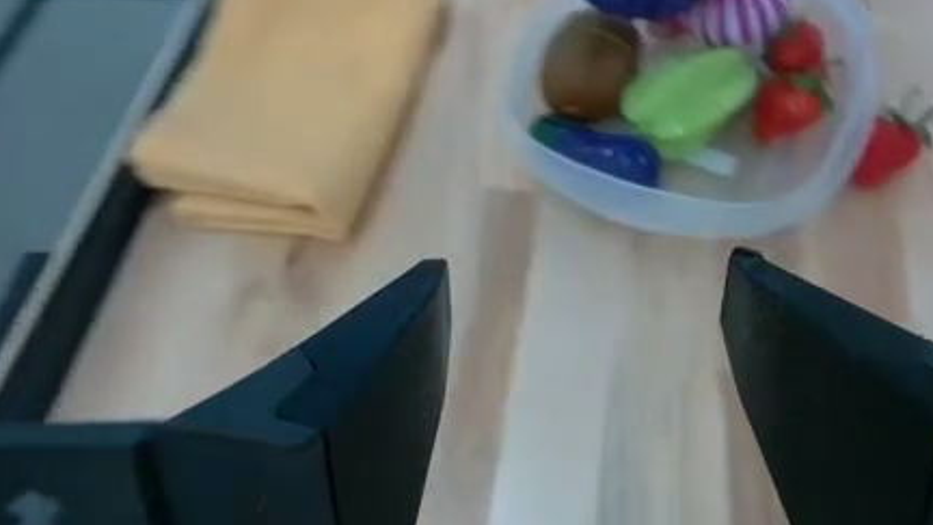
Would a rightward sideways sweep of the gripper, in the camera's view, be the direction that could clip the red strawberry at 901,137?
Options: yes | no
yes
To centre the red strawberry at 901,137 in the next shot, should the wrist yaw right or left?
Options: left | right
right
